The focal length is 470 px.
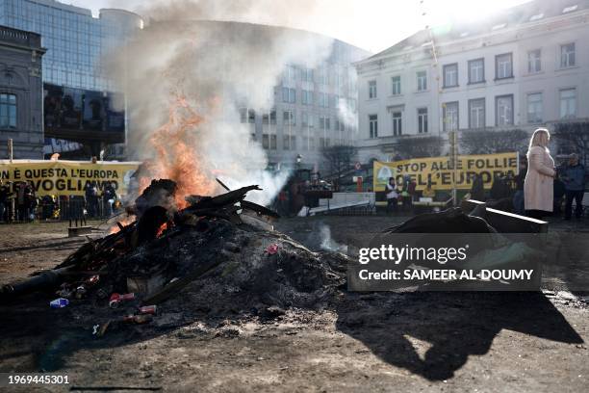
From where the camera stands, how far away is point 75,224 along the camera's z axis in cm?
1730

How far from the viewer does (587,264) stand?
7609 millimetres

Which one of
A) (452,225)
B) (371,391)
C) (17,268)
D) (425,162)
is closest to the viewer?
(371,391)

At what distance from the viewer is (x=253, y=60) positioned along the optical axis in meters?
19.5

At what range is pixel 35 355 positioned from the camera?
3.94 meters

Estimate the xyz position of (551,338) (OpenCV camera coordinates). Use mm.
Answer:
(2271, 1252, 4102)

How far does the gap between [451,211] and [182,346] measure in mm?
3861

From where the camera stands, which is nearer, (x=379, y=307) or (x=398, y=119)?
(x=379, y=307)

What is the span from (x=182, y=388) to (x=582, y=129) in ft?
117

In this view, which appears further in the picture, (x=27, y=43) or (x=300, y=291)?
(x=27, y=43)

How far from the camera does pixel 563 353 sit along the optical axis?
3.72 m

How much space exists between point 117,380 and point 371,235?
9.13 meters

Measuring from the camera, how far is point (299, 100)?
217 ft

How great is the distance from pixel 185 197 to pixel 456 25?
1600 inches

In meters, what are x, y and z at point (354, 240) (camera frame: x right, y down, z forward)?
(1.43, 1.04, 11.08)

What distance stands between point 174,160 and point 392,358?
24.0ft

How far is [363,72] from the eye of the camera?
1829 inches

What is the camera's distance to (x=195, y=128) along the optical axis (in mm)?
10727

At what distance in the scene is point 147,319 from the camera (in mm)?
4766

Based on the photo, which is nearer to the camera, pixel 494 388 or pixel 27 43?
pixel 494 388

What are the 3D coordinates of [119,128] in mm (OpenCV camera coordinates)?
(-18453, -7168, 49125)

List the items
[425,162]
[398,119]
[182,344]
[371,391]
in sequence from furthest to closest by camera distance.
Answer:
[398,119] → [425,162] → [182,344] → [371,391]

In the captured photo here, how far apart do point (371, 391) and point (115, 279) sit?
4141 millimetres
